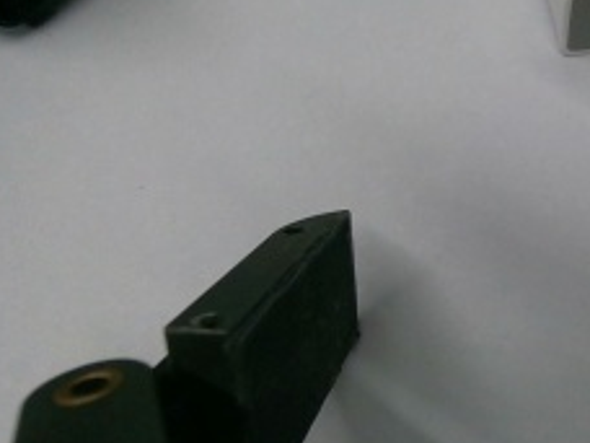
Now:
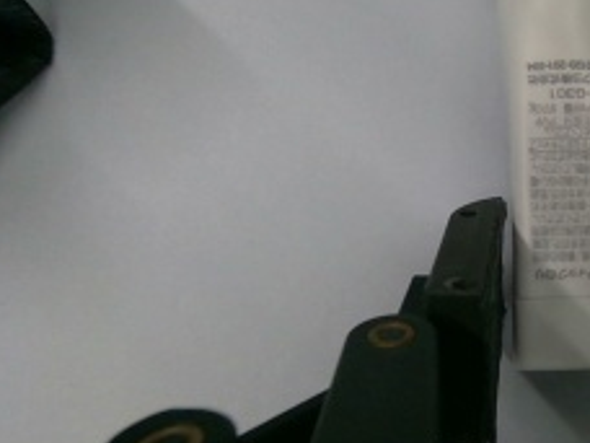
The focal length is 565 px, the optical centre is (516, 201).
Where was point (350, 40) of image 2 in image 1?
out of view
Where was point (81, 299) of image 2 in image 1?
[169, 58]
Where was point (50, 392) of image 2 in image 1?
[139, 123]
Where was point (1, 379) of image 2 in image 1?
[93, 119]
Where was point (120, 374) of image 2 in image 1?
[205, 104]
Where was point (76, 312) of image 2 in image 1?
[164, 67]
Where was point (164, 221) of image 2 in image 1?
[243, 3]
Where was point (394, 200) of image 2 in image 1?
out of view
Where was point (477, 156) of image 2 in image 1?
out of view
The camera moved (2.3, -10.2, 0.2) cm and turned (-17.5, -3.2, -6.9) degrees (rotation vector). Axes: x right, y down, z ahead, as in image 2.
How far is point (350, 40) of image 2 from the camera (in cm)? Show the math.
Match in image 1: out of view, so can't triangulate
Depth by eye ≈ 12.8 cm
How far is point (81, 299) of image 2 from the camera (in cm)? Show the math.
Match in image 1: (169, 58)
Lens distortion: small
Without the rotation = (169, 58) rotated by (17.5, 3.2, 6.9) degrees = (196, -185)
Parallax in y = -185 − 299 = -484 px
Pixels from centre = -185 − 201 = -386 px
Depth = (focal length × move down − pixels from centre × move ahead) / parallax = (565 × (-10.2) − (-386) × 0.2) / (-484) = (-5763 − (-77.2)) / (-484) = -5685.8 / (-484) = 11.7 cm
